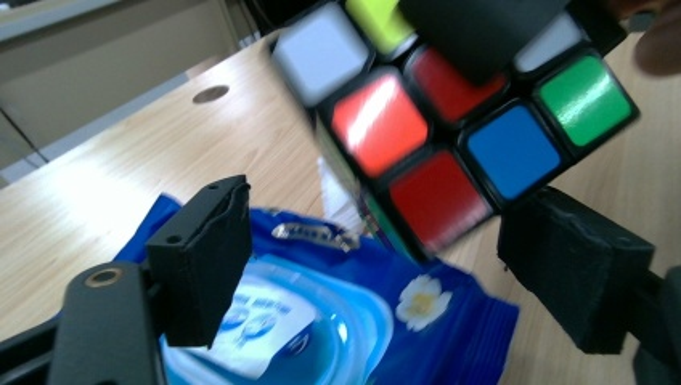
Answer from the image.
The cube at (448, 145) lies at roughly 8 cm from the camera.
The distance from the camera to the point at (52, 236) exceeds that to the point at (615, 254) by 21 cm.
As far as I can tell, the point at (532, 92) is 8 cm from the camera.
The z-distance from the camera to the point at (595, 159) is 22 cm.
The estimated depth of the point at (48, 39) from the camera is 117 cm.
The range from the camera to the point at (74, 85) is 125 cm.
The point at (217, 198) is at a depth of 9 cm.
